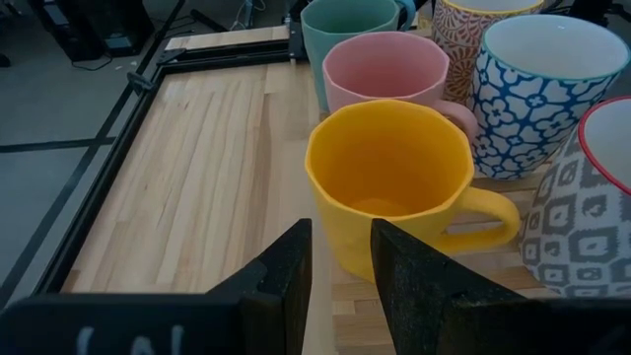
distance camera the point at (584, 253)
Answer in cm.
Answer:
approx. 16.7 centimetres
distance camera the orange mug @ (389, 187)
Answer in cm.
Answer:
approx. 24.0 centimetres
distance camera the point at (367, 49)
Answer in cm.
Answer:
approx. 25.3 centimetres
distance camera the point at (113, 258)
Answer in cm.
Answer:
approx. 44.9 centimetres
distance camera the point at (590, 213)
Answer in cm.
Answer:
approx. 15.3 centimetres
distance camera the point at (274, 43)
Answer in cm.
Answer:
approx. 80.9 centimetres
